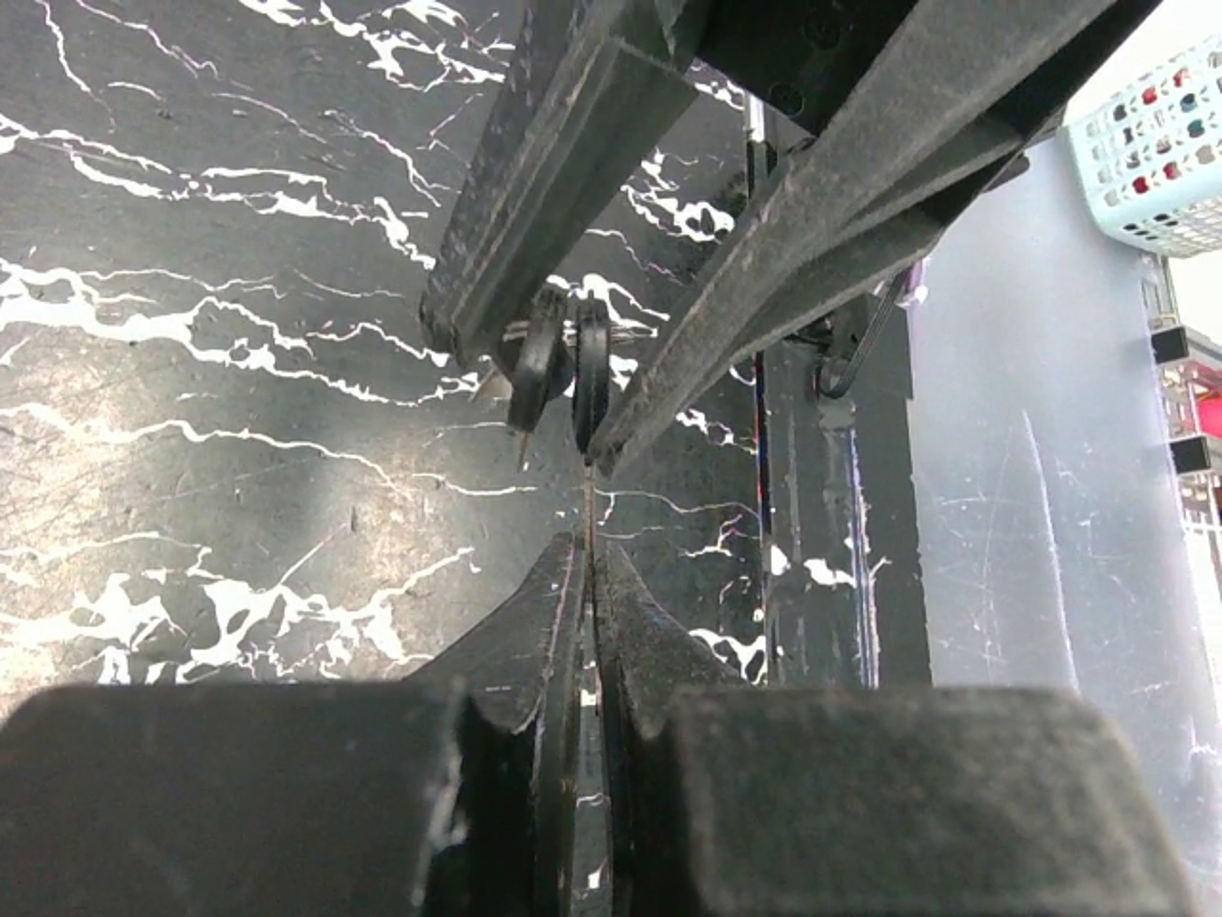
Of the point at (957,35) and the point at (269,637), the point at (269,637) is lower.
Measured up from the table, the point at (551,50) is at 21.6 centimeters.
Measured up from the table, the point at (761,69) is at 20.4 centimeters.
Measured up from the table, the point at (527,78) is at 21.2 centimeters.
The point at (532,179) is 20.8 centimeters above the table.
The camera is 28.1 centimeters above the table.
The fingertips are 15.2 centimeters off the table.
